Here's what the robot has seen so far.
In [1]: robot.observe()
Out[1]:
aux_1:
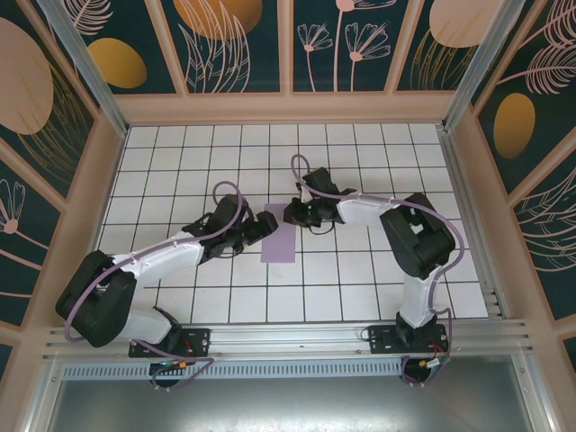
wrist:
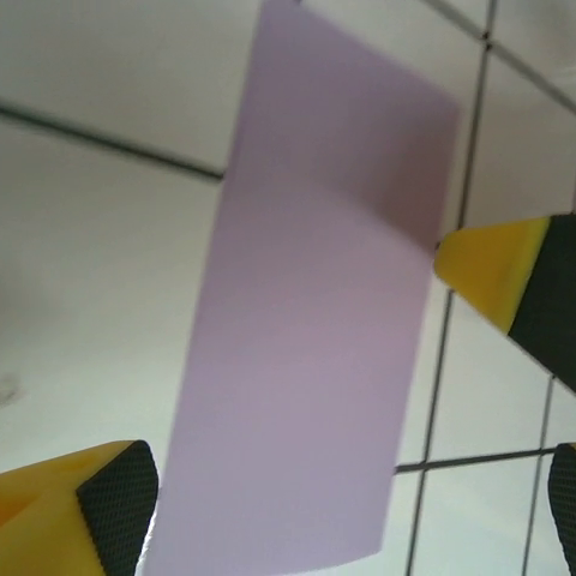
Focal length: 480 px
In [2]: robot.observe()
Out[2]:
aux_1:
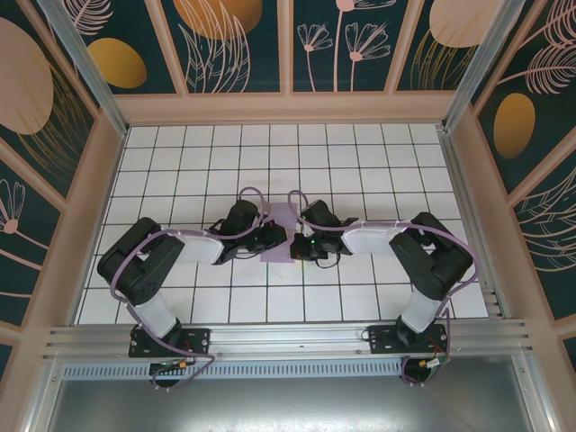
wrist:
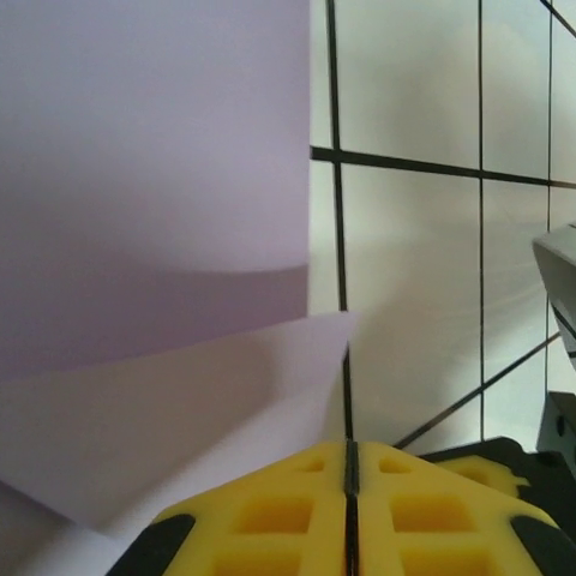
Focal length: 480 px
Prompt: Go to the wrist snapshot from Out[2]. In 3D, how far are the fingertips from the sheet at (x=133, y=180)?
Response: approximately 7.0cm

